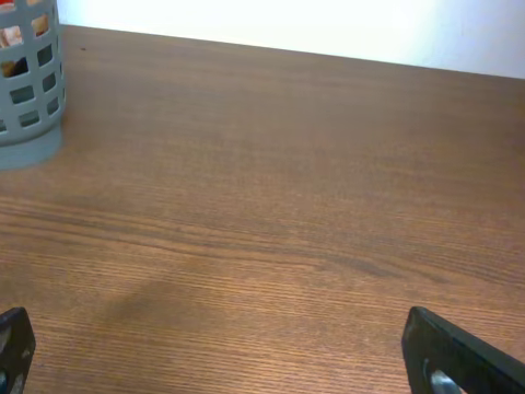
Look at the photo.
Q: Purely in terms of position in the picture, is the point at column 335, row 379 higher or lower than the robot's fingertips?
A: Lower
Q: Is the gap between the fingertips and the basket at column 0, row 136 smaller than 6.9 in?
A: No
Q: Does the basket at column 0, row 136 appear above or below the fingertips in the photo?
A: Above
